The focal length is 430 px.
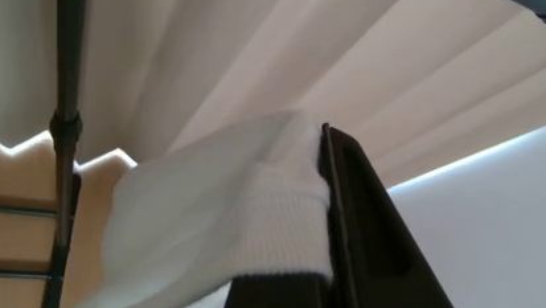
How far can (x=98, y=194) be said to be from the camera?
1.287 metres

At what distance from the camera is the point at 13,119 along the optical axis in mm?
1056

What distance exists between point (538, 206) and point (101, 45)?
40.89 inches

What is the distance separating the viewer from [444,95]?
2.960 ft

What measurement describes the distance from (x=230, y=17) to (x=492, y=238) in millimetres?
904

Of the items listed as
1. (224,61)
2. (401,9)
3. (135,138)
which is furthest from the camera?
(135,138)

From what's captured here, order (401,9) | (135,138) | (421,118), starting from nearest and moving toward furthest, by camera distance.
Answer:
(401,9), (421,118), (135,138)

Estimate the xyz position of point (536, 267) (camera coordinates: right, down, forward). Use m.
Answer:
(0.634, 0.274, 1.013)

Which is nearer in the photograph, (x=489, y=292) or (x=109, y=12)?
(x=109, y=12)

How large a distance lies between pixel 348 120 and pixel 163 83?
0.424 meters

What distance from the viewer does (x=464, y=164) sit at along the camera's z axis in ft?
4.085

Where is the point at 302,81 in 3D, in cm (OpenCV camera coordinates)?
(5.8, -14.2, 84.9)

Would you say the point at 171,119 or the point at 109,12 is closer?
the point at 109,12

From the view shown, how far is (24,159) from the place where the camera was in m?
1.233

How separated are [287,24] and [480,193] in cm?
80.8

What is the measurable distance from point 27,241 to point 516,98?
4.153ft

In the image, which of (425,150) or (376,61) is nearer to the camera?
(376,61)

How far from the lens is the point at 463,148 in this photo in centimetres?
117.9

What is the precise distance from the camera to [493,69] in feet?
2.645

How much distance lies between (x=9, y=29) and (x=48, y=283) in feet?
2.246

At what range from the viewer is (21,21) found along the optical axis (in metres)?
0.758

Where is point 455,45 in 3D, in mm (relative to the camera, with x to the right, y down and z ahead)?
(313, -186, 733)

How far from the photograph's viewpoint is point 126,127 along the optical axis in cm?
119.7
